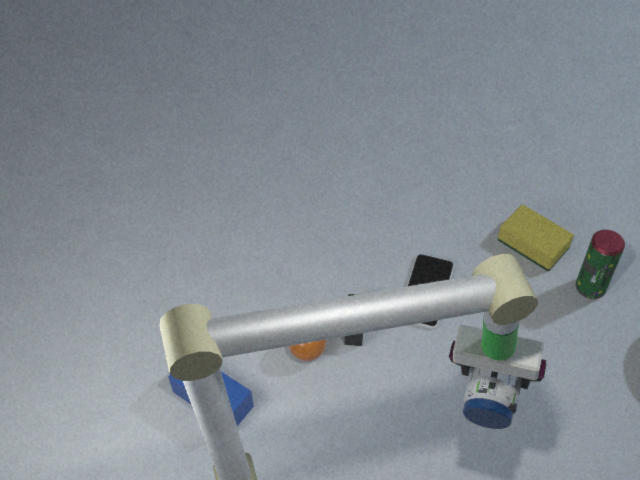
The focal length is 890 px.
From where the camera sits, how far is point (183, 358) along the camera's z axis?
0.891 meters

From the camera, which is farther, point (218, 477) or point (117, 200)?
point (117, 200)

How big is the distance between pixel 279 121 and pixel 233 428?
0.869 m

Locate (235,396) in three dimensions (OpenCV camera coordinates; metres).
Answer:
(-0.130, 0.241, 1.373)

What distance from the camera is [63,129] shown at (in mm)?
1807

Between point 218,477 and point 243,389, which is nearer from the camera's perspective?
point 218,477

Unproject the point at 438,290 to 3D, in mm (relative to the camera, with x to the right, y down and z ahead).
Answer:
(129, 55, 973)

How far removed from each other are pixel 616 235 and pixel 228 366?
0.668 m

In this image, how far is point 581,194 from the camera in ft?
5.497

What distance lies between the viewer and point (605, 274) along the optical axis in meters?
1.470

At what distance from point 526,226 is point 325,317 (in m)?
0.744

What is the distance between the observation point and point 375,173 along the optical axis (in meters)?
1.718

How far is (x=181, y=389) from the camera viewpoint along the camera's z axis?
1.400m

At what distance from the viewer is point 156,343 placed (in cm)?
149.6

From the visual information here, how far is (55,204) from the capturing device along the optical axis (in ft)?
5.531

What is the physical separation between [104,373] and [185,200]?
0.382 meters
